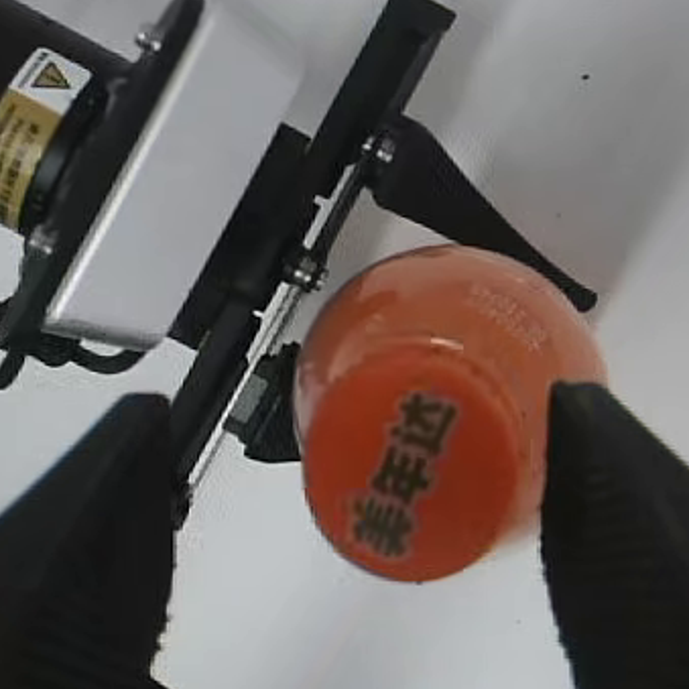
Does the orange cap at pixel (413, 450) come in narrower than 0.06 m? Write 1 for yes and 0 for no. 1
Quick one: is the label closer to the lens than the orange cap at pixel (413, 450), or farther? farther
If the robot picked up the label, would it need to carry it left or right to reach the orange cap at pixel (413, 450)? right
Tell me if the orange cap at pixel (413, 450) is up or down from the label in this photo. down
